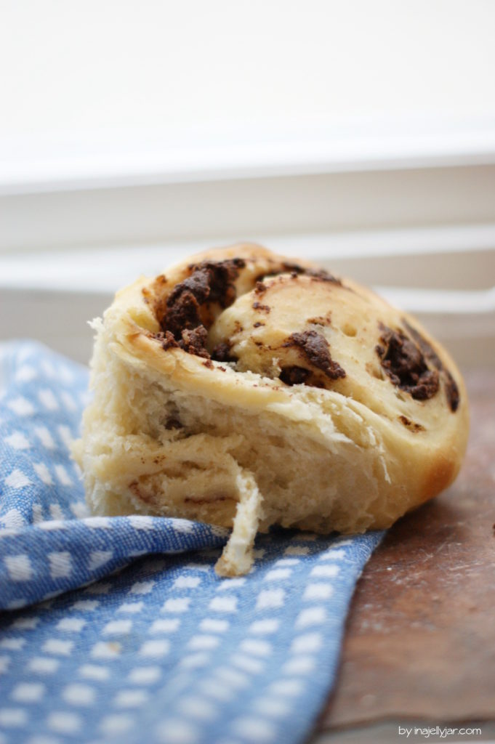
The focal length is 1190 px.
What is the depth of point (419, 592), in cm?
24.3
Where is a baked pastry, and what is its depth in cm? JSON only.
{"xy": [268, 402], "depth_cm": 25.0}
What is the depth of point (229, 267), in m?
0.28
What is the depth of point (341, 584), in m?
0.24
